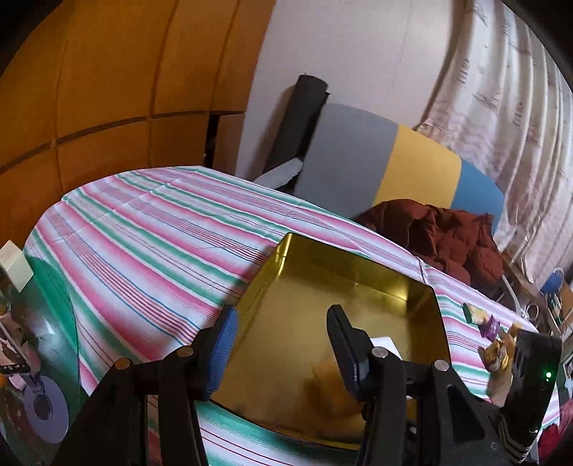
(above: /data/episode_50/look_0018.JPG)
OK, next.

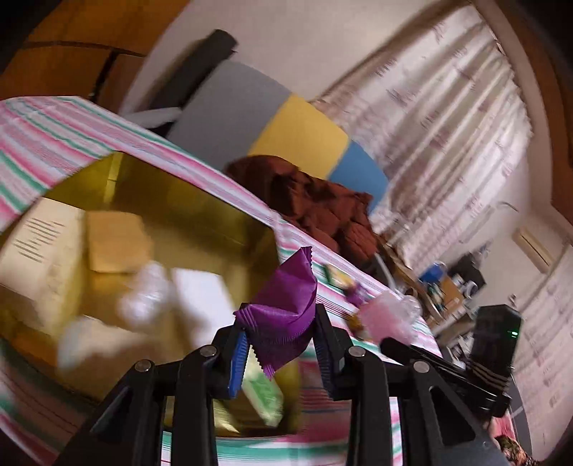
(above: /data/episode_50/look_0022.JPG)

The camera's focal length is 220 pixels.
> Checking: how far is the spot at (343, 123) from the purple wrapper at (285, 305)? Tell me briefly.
Straight line: 51.2 inches.
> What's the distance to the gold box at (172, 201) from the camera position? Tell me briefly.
Roughly 11.2 inches.
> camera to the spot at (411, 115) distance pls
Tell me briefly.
It's 39.7 inches away.
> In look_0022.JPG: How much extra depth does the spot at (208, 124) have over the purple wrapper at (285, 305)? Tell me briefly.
28.3 inches.
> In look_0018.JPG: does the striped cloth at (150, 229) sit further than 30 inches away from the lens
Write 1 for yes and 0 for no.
0
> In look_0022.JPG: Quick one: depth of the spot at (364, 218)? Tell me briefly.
Roughly 44.2 inches.
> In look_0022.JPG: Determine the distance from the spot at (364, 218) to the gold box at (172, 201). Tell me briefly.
Roughly 40.9 inches in a straight line.
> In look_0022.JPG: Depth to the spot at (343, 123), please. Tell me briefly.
Maybe 43.1 inches.
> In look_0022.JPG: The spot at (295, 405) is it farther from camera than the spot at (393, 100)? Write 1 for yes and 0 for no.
0
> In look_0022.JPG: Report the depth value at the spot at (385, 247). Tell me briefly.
The camera is 51.2 inches from the spot at (385, 247).
